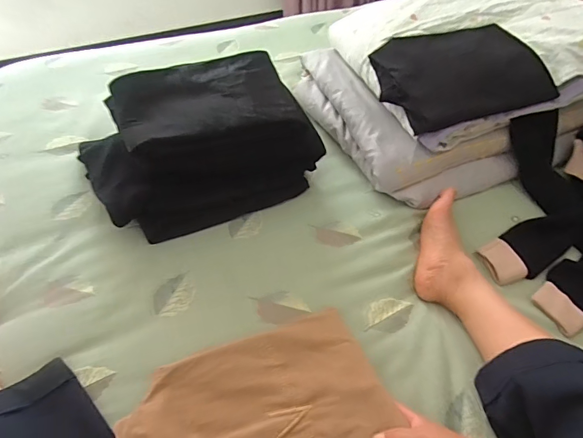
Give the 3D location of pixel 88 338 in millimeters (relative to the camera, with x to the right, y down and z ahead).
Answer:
(-308, 182, 593)

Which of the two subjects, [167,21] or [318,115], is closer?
[318,115]

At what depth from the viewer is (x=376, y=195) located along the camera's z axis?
793 mm

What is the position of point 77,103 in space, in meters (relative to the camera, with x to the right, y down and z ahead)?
(-0.554, -0.299, 1.013)

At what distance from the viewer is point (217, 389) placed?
537mm

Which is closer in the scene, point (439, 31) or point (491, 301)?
point (491, 301)

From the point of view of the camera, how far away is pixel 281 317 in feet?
2.086

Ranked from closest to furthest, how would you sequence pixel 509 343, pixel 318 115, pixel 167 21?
1. pixel 509 343
2. pixel 318 115
3. pixel 167 21

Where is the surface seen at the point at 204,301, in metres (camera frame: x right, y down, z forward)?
(-0.144, 0.137, 0.645)

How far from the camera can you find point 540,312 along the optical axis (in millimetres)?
652

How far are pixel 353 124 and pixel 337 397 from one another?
55.0 centimetres

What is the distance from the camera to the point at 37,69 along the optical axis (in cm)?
105.2

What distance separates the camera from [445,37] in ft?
2.794

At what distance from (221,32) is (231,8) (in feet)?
3.861

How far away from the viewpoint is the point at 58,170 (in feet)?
2.805

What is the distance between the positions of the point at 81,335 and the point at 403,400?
0.489 metres

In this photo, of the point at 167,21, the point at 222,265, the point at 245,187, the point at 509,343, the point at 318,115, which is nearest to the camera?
the point at 509,343

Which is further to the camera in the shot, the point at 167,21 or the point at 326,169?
the point at 167,21

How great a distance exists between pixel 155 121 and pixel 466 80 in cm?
59.9

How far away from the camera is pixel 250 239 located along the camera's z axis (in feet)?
2.394

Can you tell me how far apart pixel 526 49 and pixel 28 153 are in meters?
1.092

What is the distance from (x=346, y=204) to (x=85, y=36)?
2.248 m

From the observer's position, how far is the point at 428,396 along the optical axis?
564 mm
